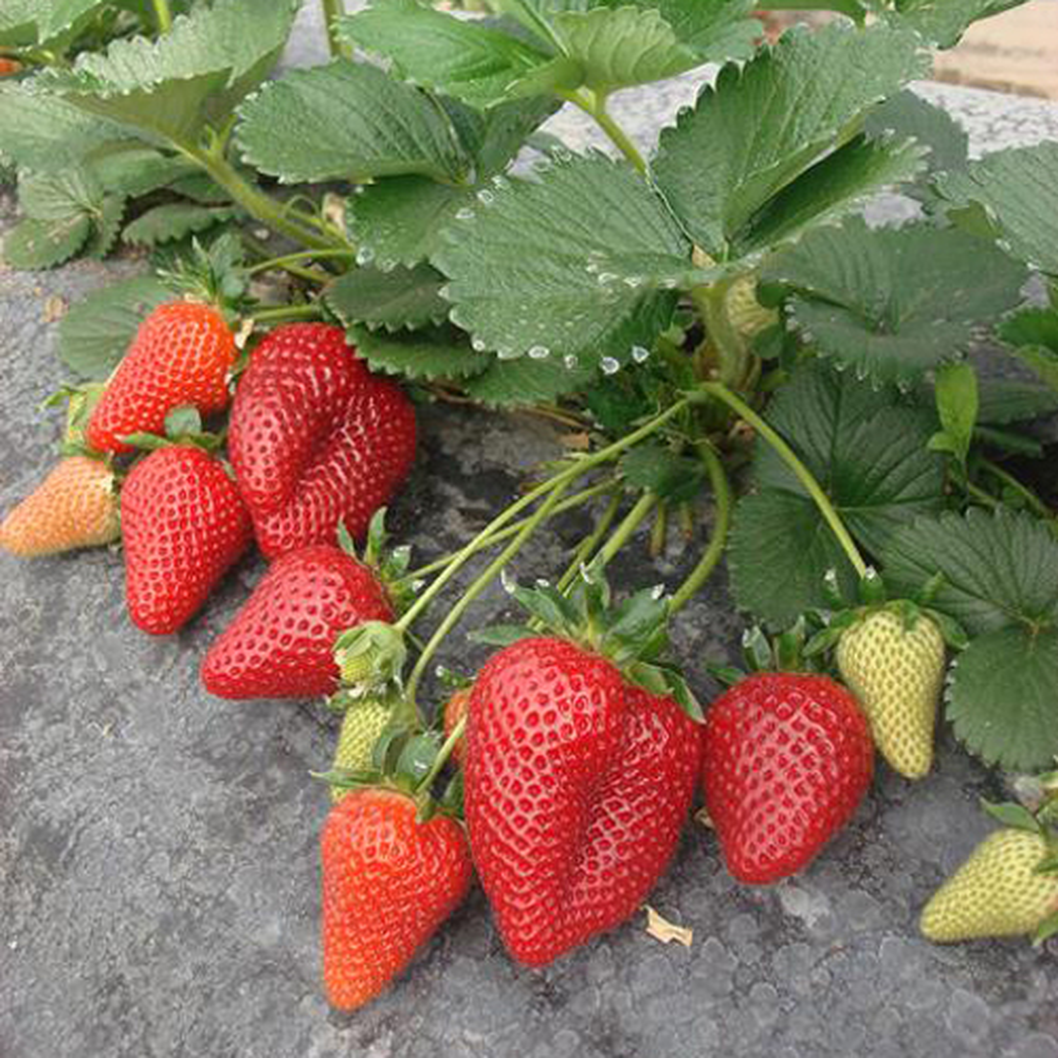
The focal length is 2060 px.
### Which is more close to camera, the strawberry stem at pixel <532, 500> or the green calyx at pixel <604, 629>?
The green calyx

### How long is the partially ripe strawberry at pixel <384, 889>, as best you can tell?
4.3 centimetres

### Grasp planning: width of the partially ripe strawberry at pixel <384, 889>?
2.6 centimetres

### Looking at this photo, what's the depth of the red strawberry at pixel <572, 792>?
38.6 centimetres

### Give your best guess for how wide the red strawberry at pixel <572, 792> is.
4.2 centimetres

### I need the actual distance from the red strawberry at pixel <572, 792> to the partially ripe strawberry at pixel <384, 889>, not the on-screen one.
4.3 centimetres

